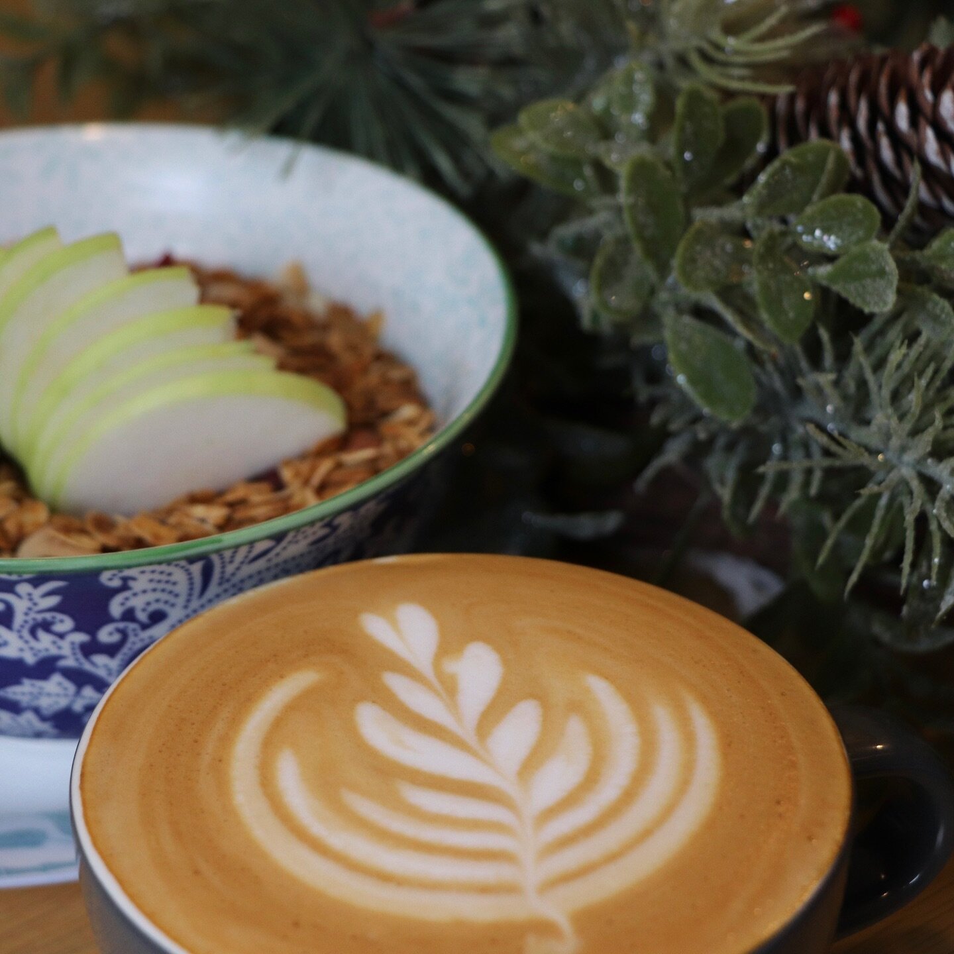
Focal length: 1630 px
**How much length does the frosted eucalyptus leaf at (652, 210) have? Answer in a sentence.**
In the real world, the longest dimension of the frosted eucalyptus leaf at (652, 210) is about 2 centimetres.

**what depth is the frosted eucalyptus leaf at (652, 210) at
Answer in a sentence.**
Relative to the camera, the frosted eucalyptus leaf at (652, 210) sits at a depth of 31 centimetres.

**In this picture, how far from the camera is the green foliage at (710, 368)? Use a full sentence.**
The distance between the camera and the green foliage at (710, 368) comes out to 31 centimetres.

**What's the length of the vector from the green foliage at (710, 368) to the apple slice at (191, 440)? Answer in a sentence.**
Measured in 3D, the distance from the green foliage at (710, 368) to the apple slice at (191, 440) is 10 centimetres.

